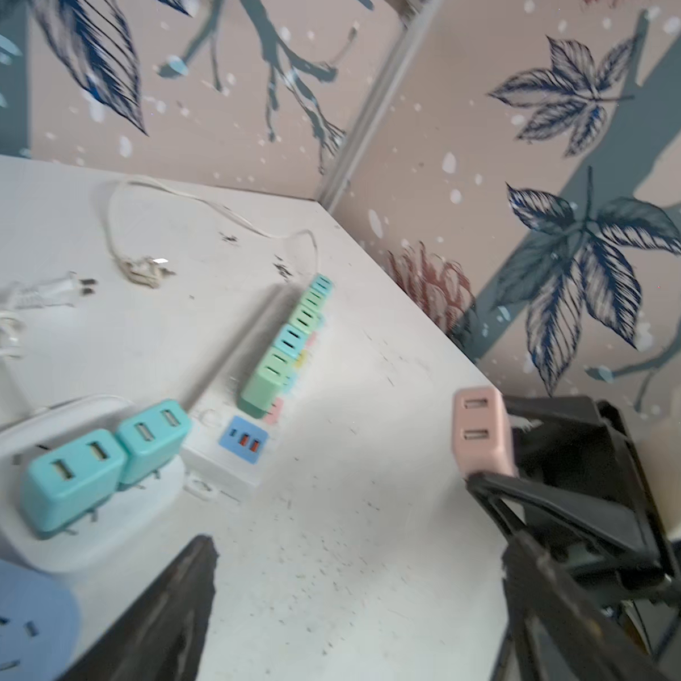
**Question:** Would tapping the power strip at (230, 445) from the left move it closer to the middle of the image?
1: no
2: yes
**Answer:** 2

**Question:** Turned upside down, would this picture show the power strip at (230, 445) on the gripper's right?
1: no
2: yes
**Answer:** 2

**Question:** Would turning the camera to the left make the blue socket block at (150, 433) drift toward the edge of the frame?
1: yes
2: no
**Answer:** 2

